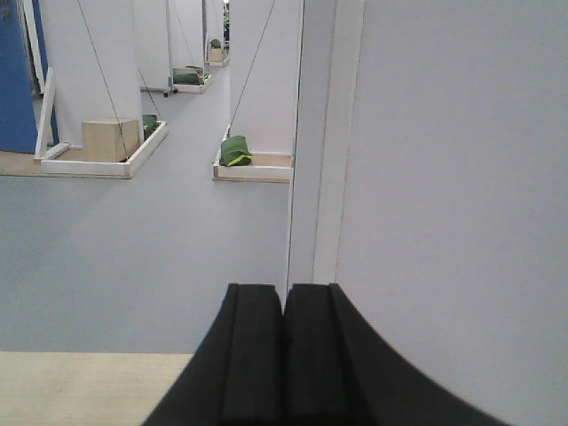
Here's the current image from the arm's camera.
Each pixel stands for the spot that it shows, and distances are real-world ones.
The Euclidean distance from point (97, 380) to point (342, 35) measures 1.21 meters.
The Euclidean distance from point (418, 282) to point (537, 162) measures 0.20 meters.
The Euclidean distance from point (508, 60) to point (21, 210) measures 2.48 meters.
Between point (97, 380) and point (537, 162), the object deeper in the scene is point (97, 380).
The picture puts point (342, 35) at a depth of 0.47 meters.
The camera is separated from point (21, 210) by 2.34 meters.
